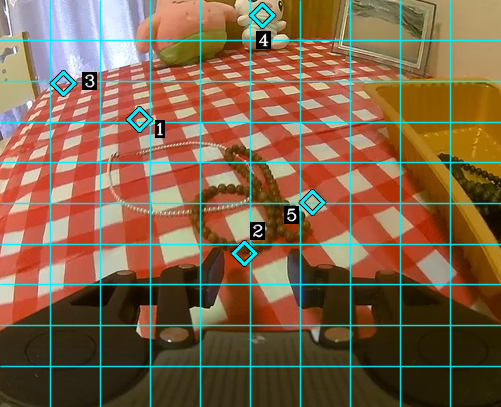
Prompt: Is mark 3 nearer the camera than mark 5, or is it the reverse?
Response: Mark 5 is the nearer one.

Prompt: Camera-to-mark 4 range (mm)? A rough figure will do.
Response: Depth: 505 mm.

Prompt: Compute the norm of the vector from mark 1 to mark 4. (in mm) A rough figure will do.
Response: Roughly 377 mm in a straight line.

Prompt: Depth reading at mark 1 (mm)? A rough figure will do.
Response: The depth is 345 mm.

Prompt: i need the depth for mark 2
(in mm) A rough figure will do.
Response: Roughly 194 mm.

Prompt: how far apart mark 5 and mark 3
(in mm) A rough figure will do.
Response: Somewhere around 627 mm.

